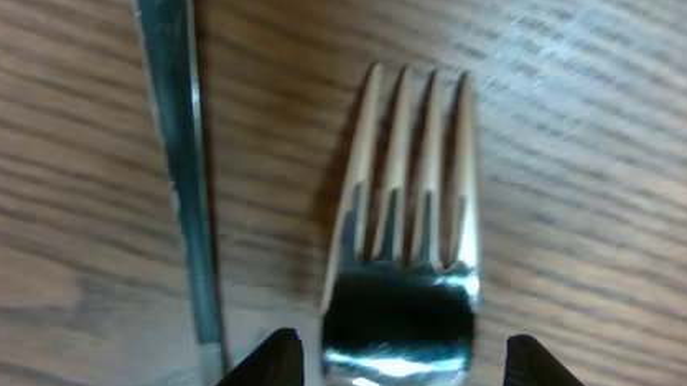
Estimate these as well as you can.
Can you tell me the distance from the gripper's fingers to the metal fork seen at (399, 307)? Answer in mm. I estimate 8 mm.
